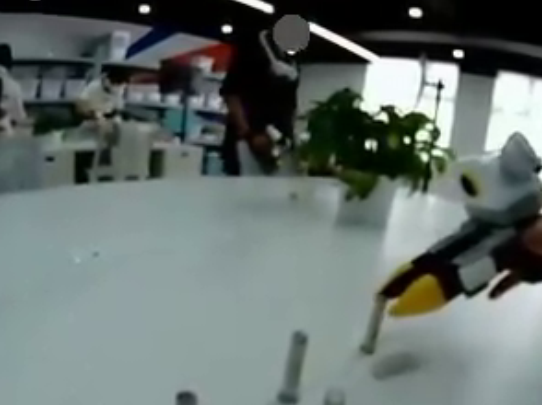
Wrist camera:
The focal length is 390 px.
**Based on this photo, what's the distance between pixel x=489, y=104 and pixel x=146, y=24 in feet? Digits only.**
15

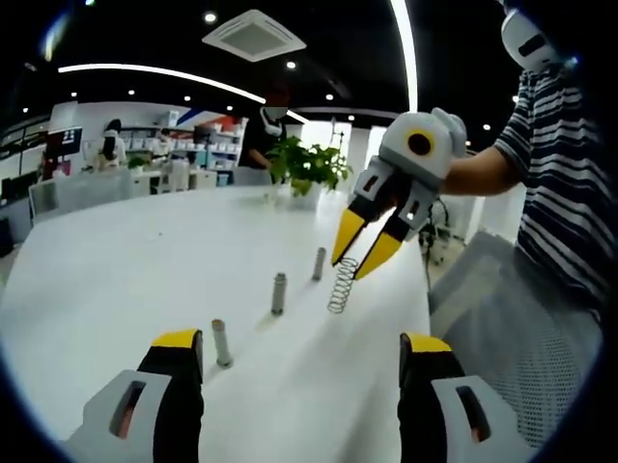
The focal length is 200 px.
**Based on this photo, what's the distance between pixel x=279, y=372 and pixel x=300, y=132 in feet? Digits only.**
19

